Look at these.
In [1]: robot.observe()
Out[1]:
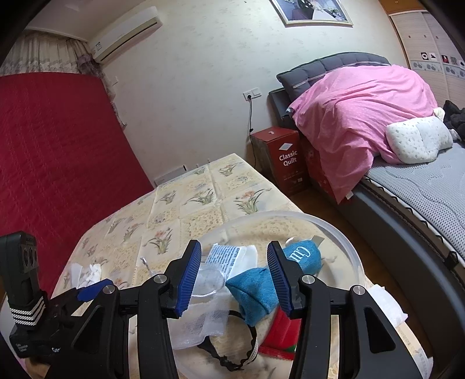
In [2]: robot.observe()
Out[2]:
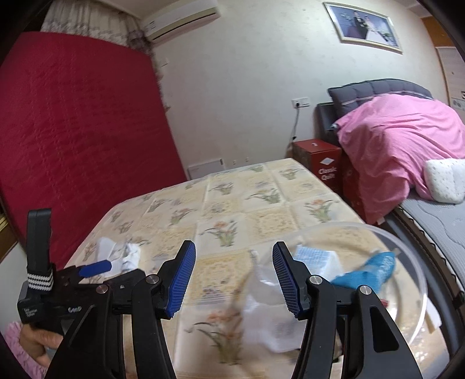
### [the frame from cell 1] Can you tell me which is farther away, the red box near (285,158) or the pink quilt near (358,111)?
red box

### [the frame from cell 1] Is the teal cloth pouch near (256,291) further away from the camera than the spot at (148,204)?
No.

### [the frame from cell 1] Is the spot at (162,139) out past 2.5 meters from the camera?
No.

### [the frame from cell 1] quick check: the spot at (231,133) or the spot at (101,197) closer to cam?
spot at (101,197)

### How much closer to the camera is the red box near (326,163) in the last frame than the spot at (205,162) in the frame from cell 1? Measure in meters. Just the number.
0.63

